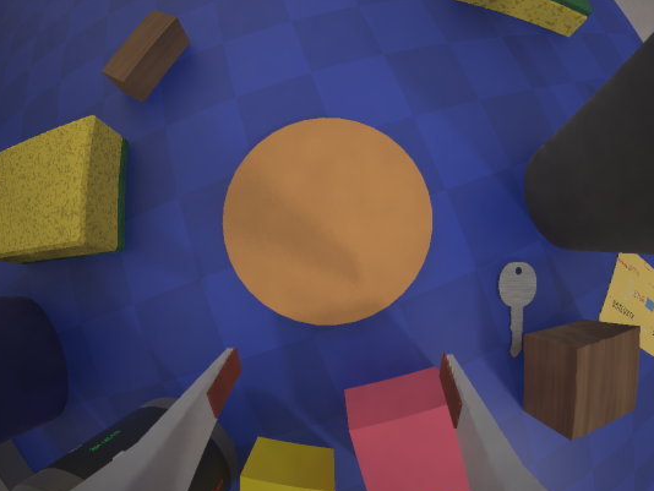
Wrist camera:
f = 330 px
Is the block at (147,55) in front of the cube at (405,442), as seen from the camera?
no
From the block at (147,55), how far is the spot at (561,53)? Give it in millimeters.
Roughly 264 mm in a straight line.
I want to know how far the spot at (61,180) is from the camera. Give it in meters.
I'd say 0.122 m.
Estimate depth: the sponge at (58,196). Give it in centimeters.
Roughly 12.2 cm.
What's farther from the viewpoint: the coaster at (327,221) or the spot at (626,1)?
Looks like the spot at (626,1).
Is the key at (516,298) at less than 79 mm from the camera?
no
